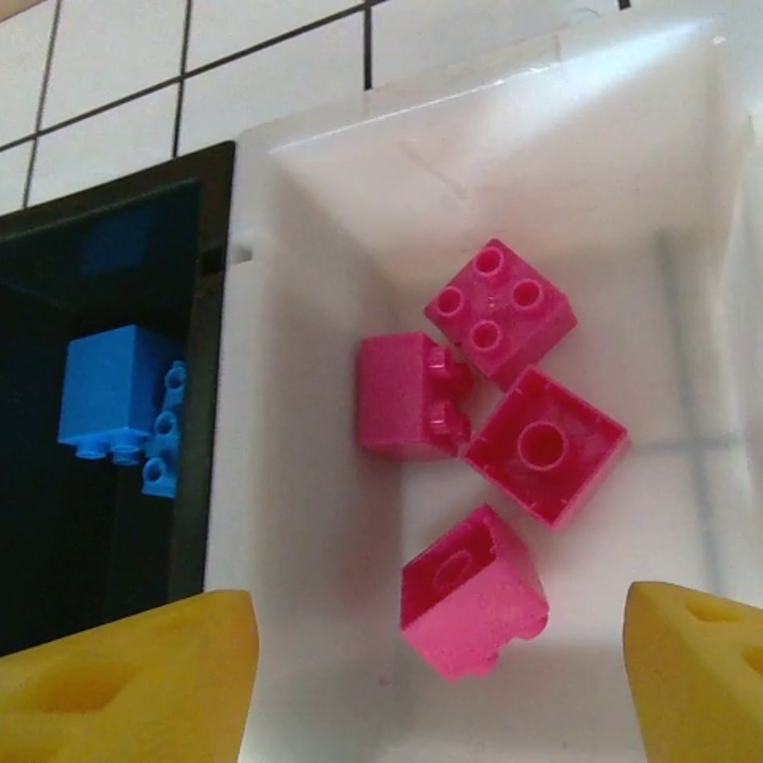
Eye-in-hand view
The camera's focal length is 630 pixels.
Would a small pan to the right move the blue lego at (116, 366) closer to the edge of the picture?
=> yes
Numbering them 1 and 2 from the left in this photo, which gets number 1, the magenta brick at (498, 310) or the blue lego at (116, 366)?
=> the blue lego
